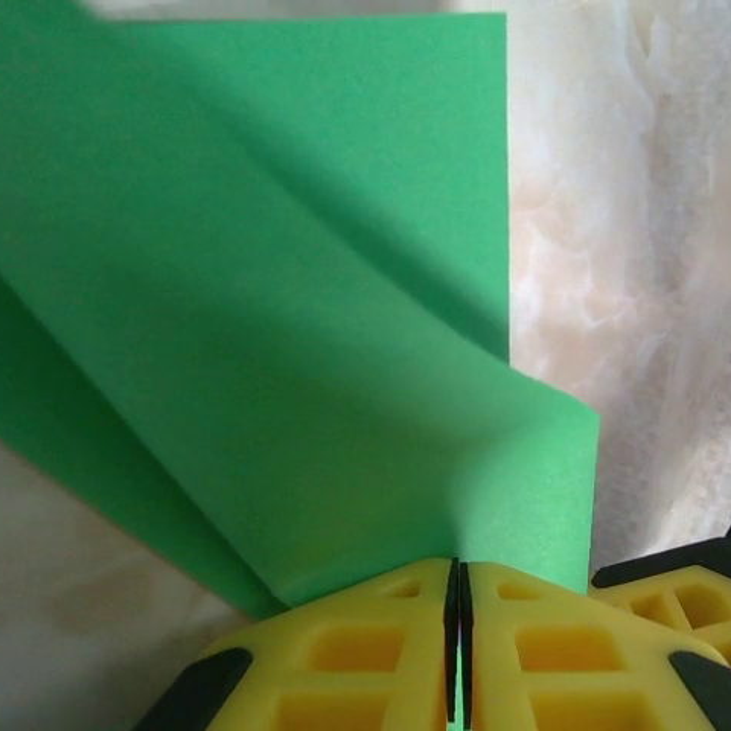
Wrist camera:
**How would you describe where the green paper seen at (341, 427) is, relative to the fingers, on all three gripper axes? No need to be exact. Reply in plain English.**
The green paper seen at (341, 427) is 2 cm to the left, 3 cm up and 0 cm back.

